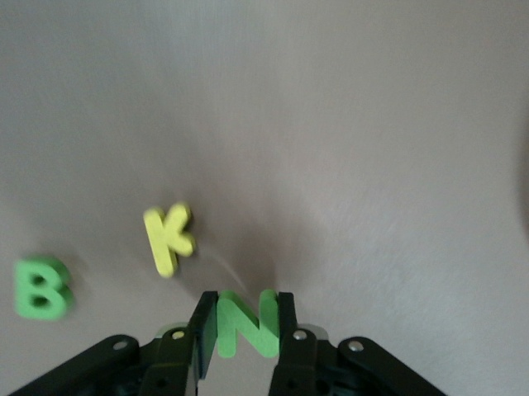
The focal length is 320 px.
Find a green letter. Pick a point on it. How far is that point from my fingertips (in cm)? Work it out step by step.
Where the fingertips would meet: at (247, 322), depth ≈ 16.4 cm
Green letter: at (43, 296), depth ≈ 17.0 cm
Forward = object depth − fingertip depth = 17.0 − 16.4 = 0.6 cm
Right of the fingertips ≈ -10.9 cm
Down from the fingertips ≈ -1.1 cm
Straight-line distance = √(forward² + right² + down²) = √(0.6² + (-10.9)² + (-1.1)²) = 11.0 cm
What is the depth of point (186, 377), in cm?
8.8
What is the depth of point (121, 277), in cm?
16.9
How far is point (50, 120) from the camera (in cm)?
15.5
